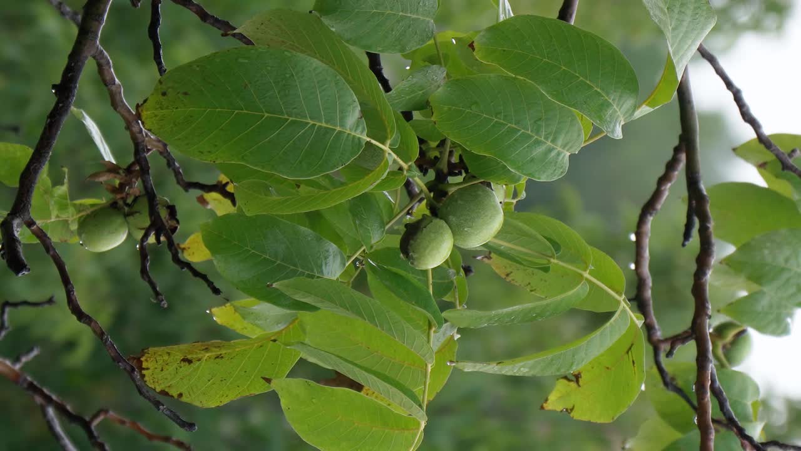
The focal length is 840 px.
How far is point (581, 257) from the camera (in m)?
0.654
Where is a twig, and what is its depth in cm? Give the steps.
Pixel: (100, 330)
Endpoints: (25, 224), (186, 430)
Span in the image = sqrt((186 - 25)^2 + (430 - 224)^2) = 261 px
Physical span ≈ 19.0 cm
Distance = focal length * physical span / span in the image = 840 * 19.0 / 261 = 61.1 cm
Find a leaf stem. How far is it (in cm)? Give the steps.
Pixel: (388, 225)
Endpoints: (345, 265), (422, 193)
Span in the image = sqrt((422 - 345)^2 + (265 - 193)^2) = 105 px
Physical span ≈ 7.9 cm
Distance = focal length * physical span / span in the image = 840 * 7.9 / 105 = 63.2 cm
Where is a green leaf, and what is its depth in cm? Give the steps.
Pixel: (258, 113)
Endpoints: (147, 98), (365, 127)
Span in the image = sqrt((365 - 147)^2 + (127 - 98)^2) = 220 px
Physical span ≈ 13.0 cm
Distance = focal length * physical span / span in the image = 840 * 13.0 / 220 = 49.6 cm
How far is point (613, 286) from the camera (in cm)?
67.3
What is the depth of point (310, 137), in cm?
51.1
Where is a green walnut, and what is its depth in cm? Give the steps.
Pixel: (472, 215)
Endpoints: (469, 185), (475, 246)
Span in the image = sqrt((475 - 469)^2 + (246 - 185)^2) = 61 px
Physical span ≈ 4.3 cm
Distance = focal length * physical span / span in the image = 840 * 4.3 / 61 = 59.2 cm
